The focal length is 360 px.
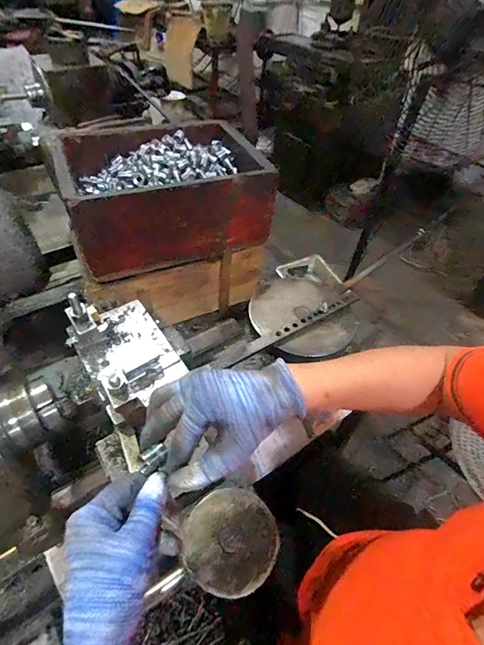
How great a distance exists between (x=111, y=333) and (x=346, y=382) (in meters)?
0.339

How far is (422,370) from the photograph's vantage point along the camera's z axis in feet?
1.195

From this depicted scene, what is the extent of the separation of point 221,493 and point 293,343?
0.267 metres

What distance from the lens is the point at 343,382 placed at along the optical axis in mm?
342

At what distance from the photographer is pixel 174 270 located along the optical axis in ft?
2.250

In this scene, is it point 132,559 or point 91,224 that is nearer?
point 132,559

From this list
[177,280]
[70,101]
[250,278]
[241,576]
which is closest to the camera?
[241,576]

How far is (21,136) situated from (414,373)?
122.0cm

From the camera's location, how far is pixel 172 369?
1.596 ft

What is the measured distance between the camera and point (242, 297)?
801 mm

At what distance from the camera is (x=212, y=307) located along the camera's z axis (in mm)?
793

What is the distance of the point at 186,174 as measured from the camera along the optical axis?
65.8cm

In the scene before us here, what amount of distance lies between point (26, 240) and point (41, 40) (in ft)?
7.447

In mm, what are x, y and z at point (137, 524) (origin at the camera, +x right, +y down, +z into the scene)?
(-76, 146, 259)

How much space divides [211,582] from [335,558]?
212 mm

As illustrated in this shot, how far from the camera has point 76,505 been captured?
17.62 inches

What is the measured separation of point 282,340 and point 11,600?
511mm

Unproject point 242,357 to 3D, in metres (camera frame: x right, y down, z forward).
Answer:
(0.001, 0.054, 0.559)

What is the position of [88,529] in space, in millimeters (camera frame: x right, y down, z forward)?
(-108, 146, 253)

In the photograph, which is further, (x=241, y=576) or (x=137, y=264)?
(x=137, y=264)

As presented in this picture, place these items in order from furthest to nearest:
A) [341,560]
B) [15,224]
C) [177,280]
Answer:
1. [177,280]
2. [15,224]
3. [341,560]

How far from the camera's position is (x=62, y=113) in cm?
111.9

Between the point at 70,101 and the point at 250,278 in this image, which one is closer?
the point at 250,278
